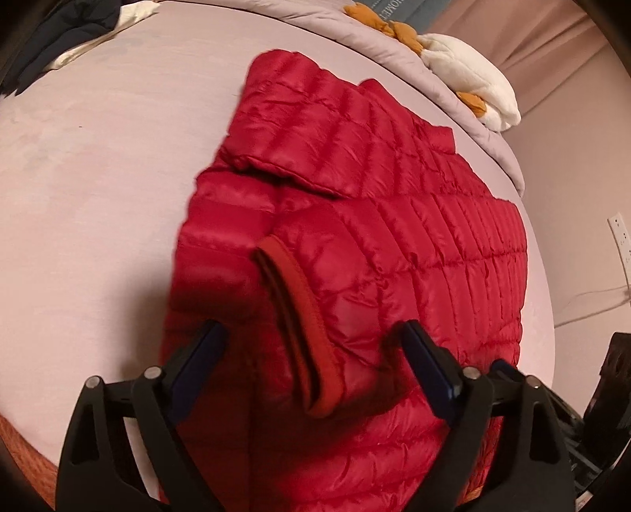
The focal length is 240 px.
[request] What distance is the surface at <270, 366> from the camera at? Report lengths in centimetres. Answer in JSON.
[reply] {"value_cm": 11.2}
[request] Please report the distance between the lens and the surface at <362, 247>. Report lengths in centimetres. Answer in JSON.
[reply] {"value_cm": 12.8}
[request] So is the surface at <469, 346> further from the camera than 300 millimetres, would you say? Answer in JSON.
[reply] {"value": false}
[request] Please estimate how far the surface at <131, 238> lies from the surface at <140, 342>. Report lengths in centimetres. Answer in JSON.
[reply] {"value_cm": 6.2}
